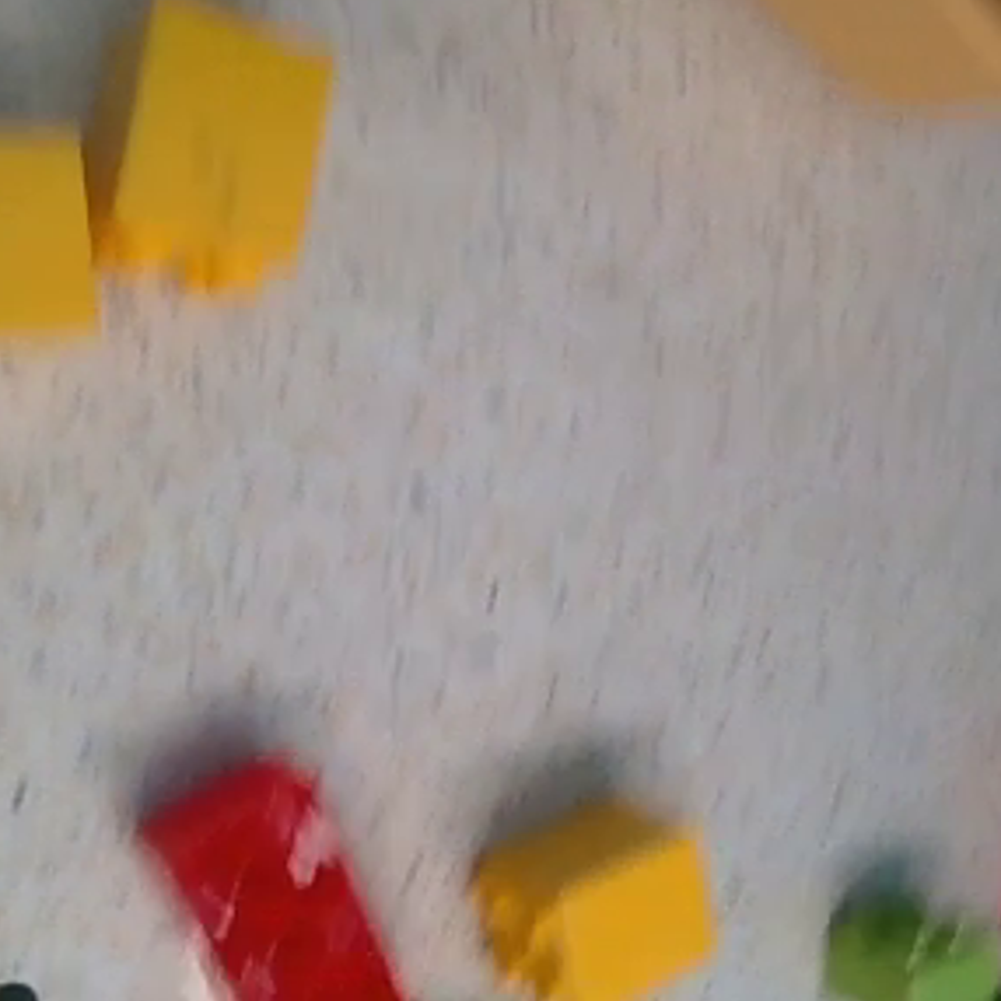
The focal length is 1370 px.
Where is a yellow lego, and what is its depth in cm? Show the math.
Position in the image: (211, 106)
Opposite edges: (171, 268), (244, 20)
Apparent size = sqrt((244 - 171)^2 + (268 - 20)^2) = 259 px
Real size ≈ 4.2 cm
Depth = focal length * real size / apparent size = 1370 * 4.2 / 259 = 22.2 cm
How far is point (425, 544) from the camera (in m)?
0.286
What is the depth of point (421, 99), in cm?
27.4
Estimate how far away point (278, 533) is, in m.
0.268
